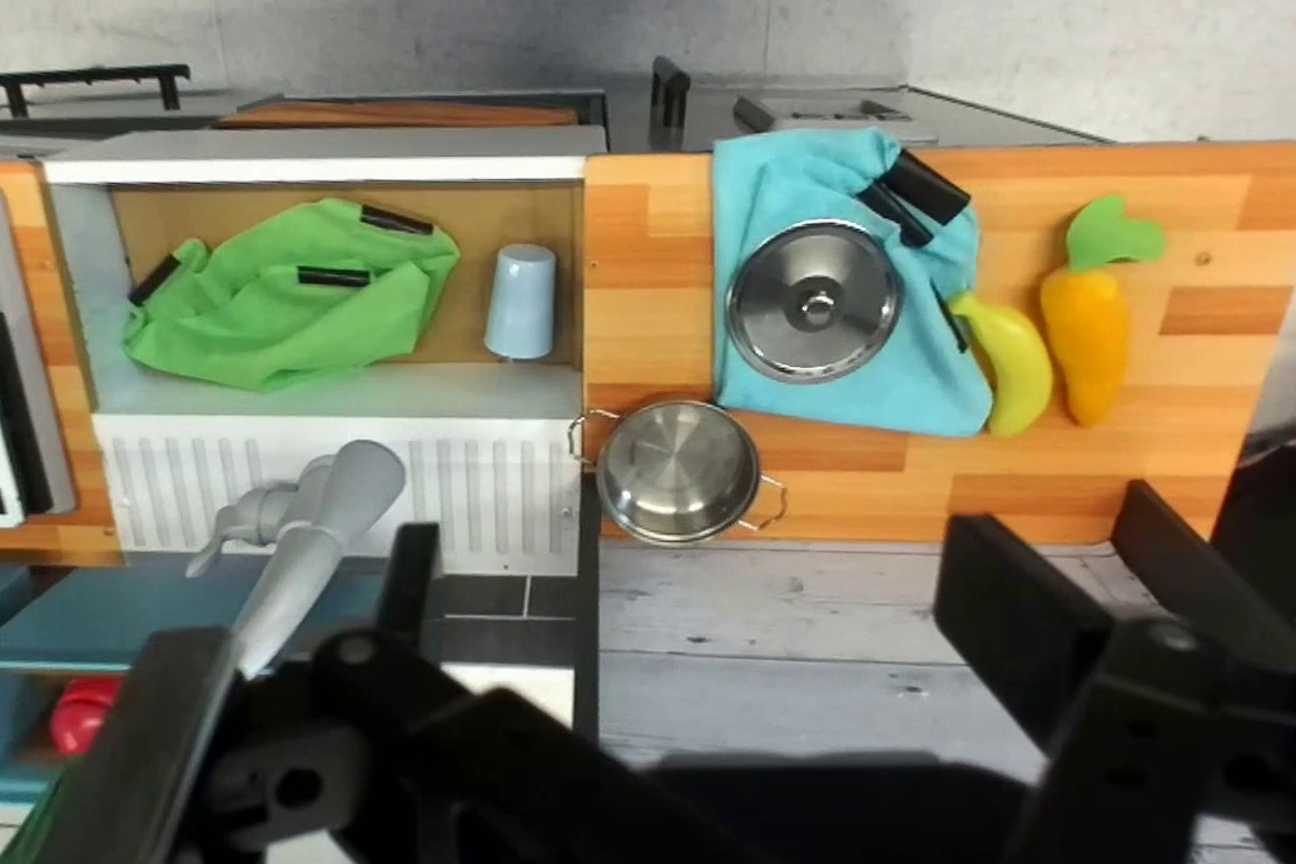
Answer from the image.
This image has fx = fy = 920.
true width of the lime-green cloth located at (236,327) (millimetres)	111
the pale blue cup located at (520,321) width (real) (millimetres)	43
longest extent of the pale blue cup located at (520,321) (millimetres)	76
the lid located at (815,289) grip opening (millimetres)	96
